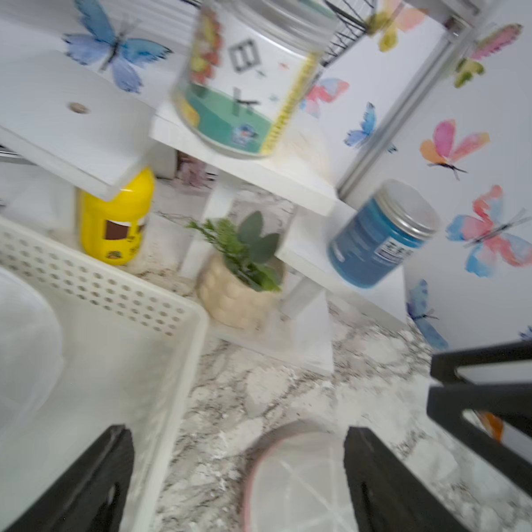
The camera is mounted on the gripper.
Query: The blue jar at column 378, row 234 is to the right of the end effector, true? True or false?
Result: true
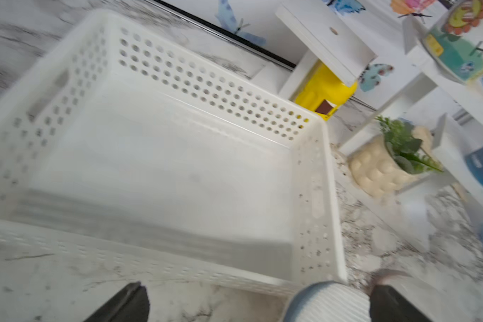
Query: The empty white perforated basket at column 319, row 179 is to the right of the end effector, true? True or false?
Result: true
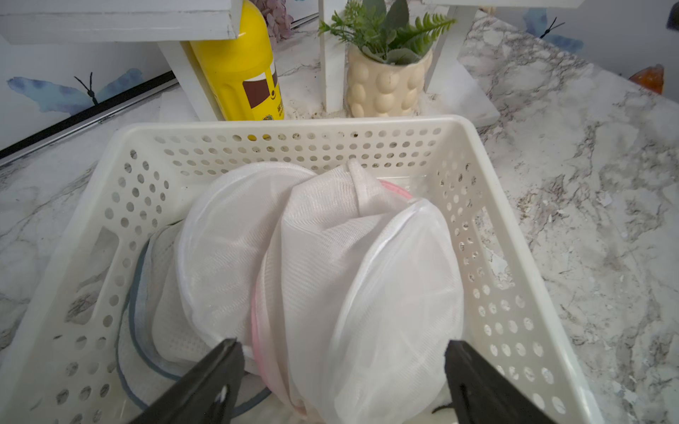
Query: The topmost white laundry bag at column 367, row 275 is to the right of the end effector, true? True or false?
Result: true
